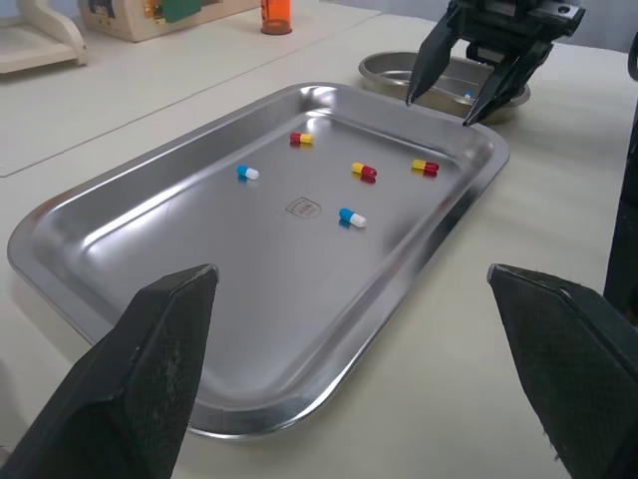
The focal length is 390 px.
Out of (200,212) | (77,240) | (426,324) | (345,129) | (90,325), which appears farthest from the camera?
(345,129)

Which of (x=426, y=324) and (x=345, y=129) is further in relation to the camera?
(x=345, y=129)

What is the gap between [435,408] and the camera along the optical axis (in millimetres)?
172

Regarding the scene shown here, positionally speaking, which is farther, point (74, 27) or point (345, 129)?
point (74, 27)

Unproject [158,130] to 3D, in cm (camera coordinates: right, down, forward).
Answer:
(-14.9, -10.1, 35.7)

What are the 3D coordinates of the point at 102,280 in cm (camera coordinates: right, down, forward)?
(-12.4, 2.3, 22.1)

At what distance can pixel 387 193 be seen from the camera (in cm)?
28.9

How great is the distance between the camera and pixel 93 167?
0.310m

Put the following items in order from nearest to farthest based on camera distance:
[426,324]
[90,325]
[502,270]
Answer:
[502,270]
[90,325]
[426,324]

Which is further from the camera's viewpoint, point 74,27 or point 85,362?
point 74,27

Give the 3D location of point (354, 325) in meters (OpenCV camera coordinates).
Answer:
(0.014, 0.037, 0.171)

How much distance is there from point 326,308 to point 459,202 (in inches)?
4.17

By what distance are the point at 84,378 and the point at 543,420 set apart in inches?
3.30

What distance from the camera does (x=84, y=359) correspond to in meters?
0.062

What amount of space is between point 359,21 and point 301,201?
1.624ft

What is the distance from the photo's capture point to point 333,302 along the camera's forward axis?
0.212 m

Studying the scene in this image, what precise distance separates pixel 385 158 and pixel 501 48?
112mm

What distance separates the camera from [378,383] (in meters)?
0.179

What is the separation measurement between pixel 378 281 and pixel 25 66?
463 mm

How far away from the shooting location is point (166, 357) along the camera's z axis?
69mm

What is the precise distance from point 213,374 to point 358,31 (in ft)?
1.904

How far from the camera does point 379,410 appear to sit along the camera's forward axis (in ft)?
0.559

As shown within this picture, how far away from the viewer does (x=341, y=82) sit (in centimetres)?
44.6
